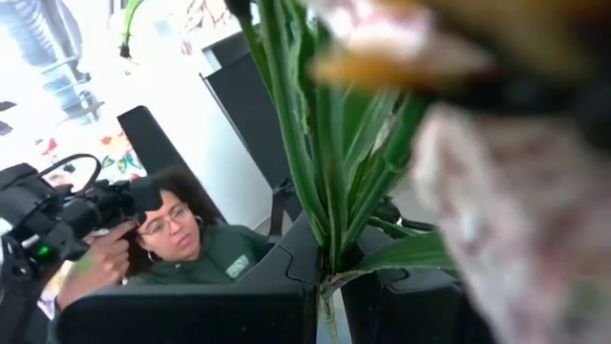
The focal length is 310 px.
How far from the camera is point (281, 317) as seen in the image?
35 mm

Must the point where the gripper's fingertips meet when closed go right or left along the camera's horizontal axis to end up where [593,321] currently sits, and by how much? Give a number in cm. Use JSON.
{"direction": "right", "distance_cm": 2.4}

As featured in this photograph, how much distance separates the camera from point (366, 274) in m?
0.069

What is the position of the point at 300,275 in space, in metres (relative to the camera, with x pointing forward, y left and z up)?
(0.062, 0.001, -0.021)

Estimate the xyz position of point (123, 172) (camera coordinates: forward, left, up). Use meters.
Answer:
(1.955, 1.134, -0.018)

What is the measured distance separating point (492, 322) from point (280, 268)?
0.039 m

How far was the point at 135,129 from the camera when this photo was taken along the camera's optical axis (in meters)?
1.982

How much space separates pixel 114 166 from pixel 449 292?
2.254m

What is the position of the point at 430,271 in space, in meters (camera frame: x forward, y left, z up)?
(0.063, -0.026, -0.021)

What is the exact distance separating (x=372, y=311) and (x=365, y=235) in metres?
0.020

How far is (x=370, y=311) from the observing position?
6.7cm

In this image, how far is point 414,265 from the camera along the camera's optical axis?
66mm

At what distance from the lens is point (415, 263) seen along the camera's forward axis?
6.6 centimetres

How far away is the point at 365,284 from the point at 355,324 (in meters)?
0.017

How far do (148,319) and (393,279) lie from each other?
0.142 feet

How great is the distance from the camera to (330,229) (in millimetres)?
81

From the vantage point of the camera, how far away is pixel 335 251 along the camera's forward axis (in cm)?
8.1

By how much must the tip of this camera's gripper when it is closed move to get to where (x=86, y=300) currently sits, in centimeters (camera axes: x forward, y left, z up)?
(-7.4, 3.5, 0.4)

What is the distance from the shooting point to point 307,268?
0.065 meters

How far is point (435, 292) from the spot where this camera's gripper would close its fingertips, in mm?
66

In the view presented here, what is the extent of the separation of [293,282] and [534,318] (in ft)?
0.123
